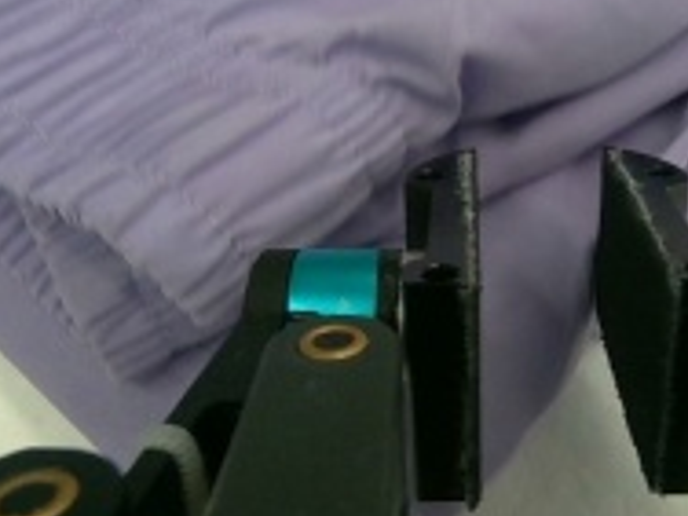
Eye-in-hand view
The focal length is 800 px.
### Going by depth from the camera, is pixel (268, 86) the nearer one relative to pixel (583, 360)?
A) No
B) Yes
A

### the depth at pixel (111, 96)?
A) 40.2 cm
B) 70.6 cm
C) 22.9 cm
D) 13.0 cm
D

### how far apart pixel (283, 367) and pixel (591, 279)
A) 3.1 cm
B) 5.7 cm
B

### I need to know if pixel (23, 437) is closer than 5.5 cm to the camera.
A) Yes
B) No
B

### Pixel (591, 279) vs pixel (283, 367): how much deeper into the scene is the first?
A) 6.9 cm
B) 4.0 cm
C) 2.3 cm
B

